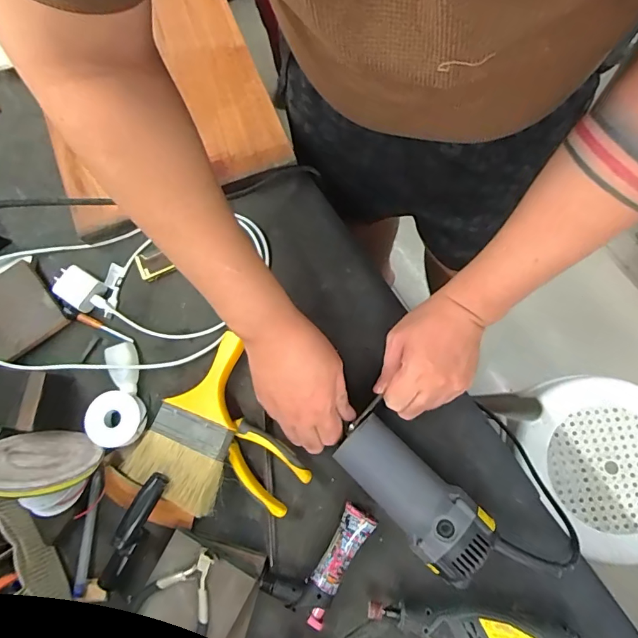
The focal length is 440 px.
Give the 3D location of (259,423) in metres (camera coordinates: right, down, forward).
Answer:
(-0.070, 0.121, 0.509)

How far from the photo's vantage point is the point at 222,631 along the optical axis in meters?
0.438

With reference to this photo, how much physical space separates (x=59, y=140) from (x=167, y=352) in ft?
1.033

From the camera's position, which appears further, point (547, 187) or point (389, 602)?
point (389, 602)

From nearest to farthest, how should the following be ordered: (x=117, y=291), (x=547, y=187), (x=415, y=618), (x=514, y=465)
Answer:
(x=547, y=187) → (x=415, y=618) → (x=514, y=465) → (x=117, y=291)

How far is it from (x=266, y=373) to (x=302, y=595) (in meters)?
0.229

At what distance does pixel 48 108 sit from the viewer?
0.291 meters

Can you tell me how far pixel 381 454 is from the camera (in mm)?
443

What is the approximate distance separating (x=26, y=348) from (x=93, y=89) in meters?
0.369

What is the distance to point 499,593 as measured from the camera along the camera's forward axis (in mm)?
467

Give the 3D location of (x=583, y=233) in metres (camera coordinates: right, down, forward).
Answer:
(0.222, -0.072, 0.369)

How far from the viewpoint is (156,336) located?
537 mm

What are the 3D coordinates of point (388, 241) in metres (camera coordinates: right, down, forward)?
(0.161, -0.179, 1.012)

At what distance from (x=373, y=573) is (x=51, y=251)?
1.794 ft

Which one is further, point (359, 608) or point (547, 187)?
point (359, 608)

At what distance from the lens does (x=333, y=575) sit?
0.442 meters

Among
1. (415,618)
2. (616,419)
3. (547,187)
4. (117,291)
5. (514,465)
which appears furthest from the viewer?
(616,419)

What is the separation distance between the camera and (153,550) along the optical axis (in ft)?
1.611

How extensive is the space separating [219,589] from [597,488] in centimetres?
66.9

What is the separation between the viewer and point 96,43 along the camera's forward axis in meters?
0.274

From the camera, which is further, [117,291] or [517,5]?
[117,291]

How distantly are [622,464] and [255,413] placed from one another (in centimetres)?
67.6

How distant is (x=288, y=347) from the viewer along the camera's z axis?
1.364 feet
